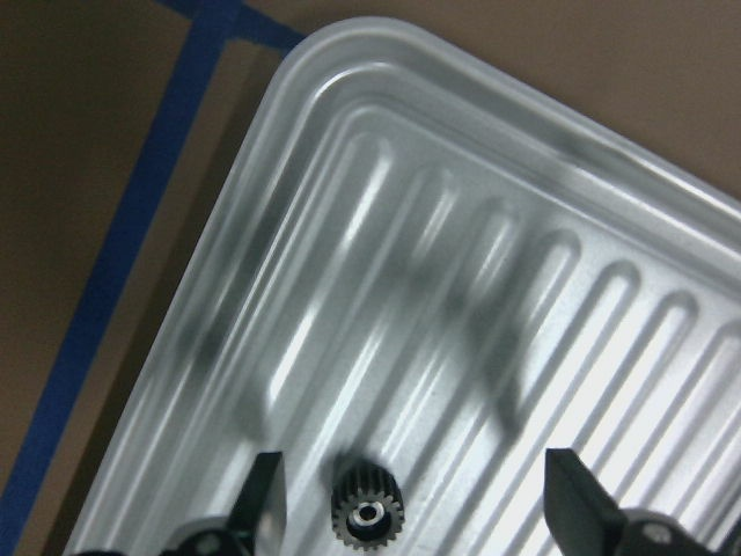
**How far is the ribbed silver tray at (349, 70) laterally from where the fingertips are in cm?**
1.8cm to the left

**What's the distance from my viewpoint to the ribbed silver tray at (349, 70)?
[a] 7.8cm
[b] 14.0cm**
[b] 14.0cm

